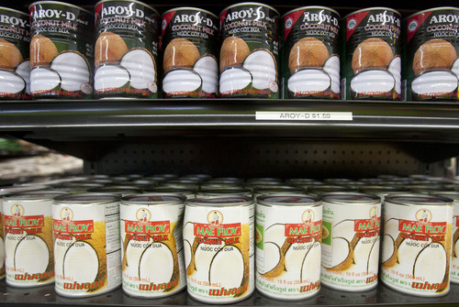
### How far off is the mae ploy can @ x=417, y=244 from pixel x=128, y=48? I need it in inches. No need to be exact.
17

### Can you measure the price tag @ x=303, y=115 to the can rim @ x=310, y=8? I need it in inches. No need to be exact.
6

### What's the depth of the mae ploy can @ x=417, y=244 in this frame? I need it in inches. No need to be exact.
17

